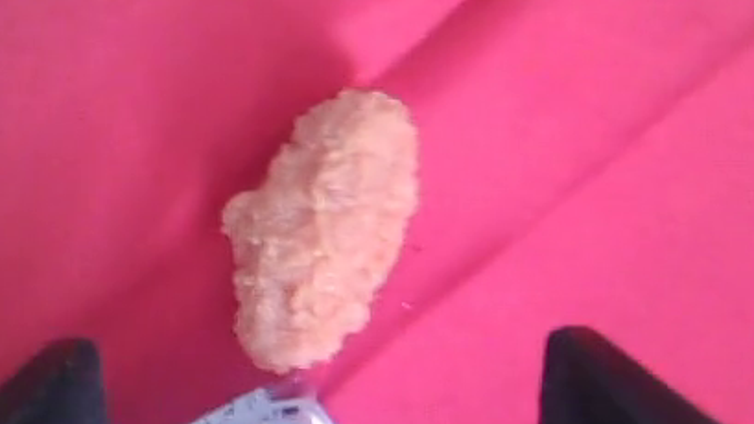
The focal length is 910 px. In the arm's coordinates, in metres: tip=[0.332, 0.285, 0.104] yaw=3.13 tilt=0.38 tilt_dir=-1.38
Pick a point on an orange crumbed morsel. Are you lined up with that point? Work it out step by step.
Orange crumbed morsel: pixel (325, 231)
Spot straight below the gripper: (340, 294)
Gap right in the image ≈ -0.003 m
Gap up in the image ≈ 0.015 m
Image right, in the arm's axes = (cos(yaw), sin(yaw)) = (cos(3.13), sin(3.13)) = (-1.000, 0.012)
Image up, in the arm's axes = (-sin(yaw), cos(yaw)) = (-0.012, -1.000)
Move = gap right × image right + gap up × image up = -0.003 × (-1.000, 0.012) + 0.015 × (-0.012, -1.000) = (0.003, -0.015) m
Goal = tip + move = (0.332, 0.285) + (0.003, -0.015) = (0.335, 0.270) m
Distance to move = √(0.003² + (-0.015)²) = 0.015 m
Lined up (within 0.02 m)? 0.015 < 0.02, so yes
